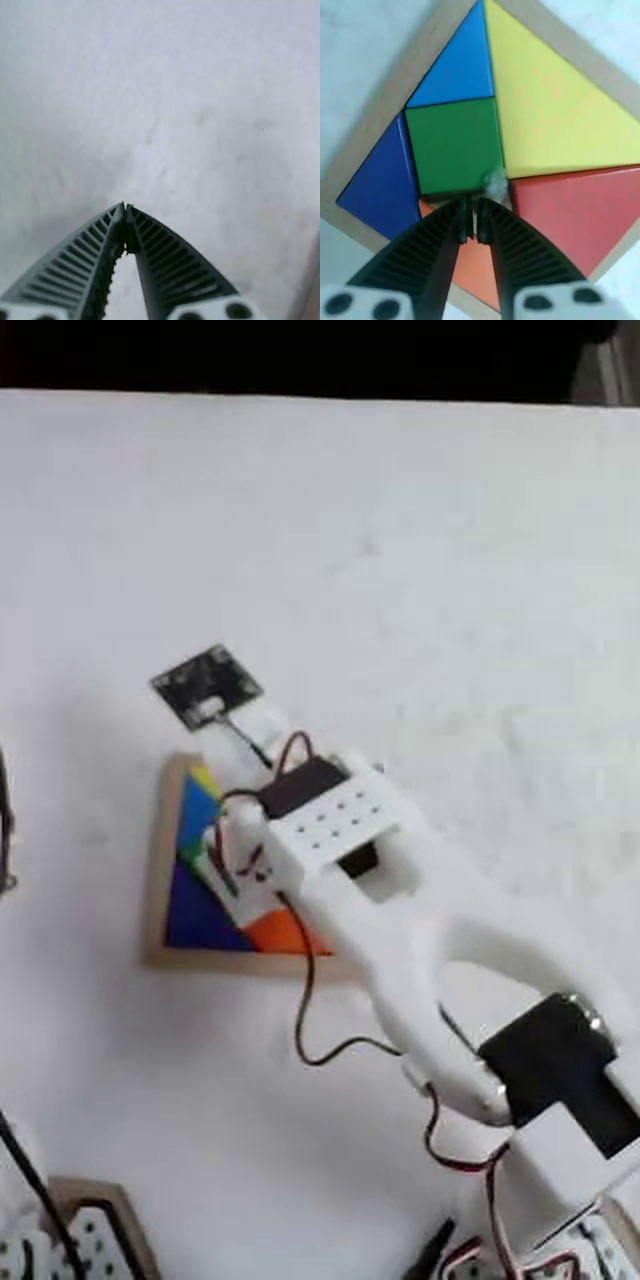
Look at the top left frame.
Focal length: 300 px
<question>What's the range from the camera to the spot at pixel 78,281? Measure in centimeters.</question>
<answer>8.5 cm</answer>
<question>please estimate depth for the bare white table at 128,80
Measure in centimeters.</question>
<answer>16.0 cm</answer>
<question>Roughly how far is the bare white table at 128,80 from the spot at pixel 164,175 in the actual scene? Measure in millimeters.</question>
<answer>54 mm</answer>
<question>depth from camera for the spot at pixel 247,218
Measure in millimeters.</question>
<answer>159 mm</answer>
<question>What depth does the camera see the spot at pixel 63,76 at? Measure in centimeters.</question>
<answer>15.4 cm</answer>
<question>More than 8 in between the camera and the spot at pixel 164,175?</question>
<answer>no</answer>
